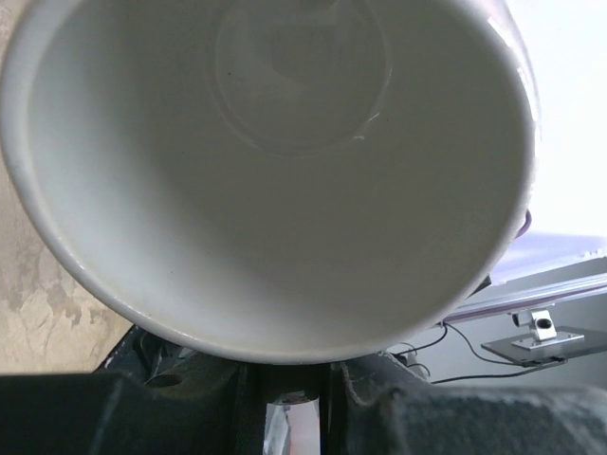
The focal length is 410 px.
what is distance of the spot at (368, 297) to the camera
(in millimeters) 93 millimeters
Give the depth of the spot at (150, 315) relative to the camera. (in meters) 0.080 meters
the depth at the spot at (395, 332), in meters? 0.080 meters
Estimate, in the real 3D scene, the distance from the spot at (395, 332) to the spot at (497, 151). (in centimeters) 4.0 centimeters
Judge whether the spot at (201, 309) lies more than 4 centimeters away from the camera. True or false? true
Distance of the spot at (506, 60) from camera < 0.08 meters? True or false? true
